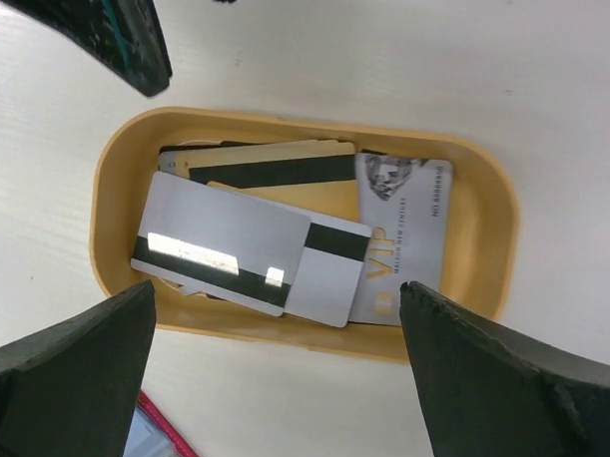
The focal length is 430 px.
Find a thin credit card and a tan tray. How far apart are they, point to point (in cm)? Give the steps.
Thin credit card: pixel (219, 241), depth ≈ 22.4 cm
Tan tray: pixel (483, 204), depth ≈ 20.8 cm
Gap across the image ≈ 13.1 cm
Depth gap = 22.4 - 20.8 = 1.6 cm
Distance = √(gap across the image² + depth gap²) = √(13.1² + 1.6²) = 13.2 cm
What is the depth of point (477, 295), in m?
0.208
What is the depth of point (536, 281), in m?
0.225
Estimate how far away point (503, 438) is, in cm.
8.1
